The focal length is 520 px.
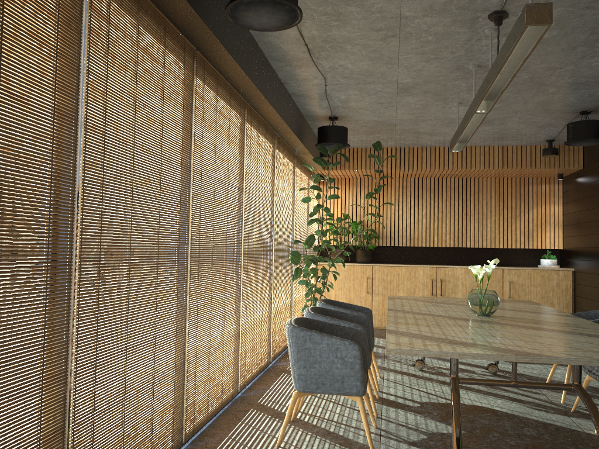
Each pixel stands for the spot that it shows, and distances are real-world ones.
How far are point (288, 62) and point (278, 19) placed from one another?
81.7 inches

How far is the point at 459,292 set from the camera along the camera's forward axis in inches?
392

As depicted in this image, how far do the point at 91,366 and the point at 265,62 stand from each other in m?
3.62

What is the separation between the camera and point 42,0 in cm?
228

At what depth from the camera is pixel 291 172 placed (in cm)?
804

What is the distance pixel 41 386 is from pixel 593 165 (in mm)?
9060

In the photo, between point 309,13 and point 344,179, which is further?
point 344,179

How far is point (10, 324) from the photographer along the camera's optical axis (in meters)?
2.11

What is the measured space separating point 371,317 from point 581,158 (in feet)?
18.2

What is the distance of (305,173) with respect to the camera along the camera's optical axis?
369 inches

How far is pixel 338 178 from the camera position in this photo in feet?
36.4

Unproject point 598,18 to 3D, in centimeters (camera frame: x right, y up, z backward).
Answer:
(249, 172, -432)

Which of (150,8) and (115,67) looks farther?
(150,8)

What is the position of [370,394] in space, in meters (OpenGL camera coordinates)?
(0.66, -1.59, -4.82)

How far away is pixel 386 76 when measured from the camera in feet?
19.2

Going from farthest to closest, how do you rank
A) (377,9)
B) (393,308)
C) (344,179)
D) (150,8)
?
(344,179)
(393,308)
(377,9)
(150,8)

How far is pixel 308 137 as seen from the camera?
26.6 feet

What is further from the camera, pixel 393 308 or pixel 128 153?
pixel 393 308

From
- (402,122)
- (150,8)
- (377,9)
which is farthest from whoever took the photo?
(402,122)

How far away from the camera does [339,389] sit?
3951 mm

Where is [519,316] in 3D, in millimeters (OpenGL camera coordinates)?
(2091, -875, -4925)

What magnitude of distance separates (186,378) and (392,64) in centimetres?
373

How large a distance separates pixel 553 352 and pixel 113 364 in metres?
2.59
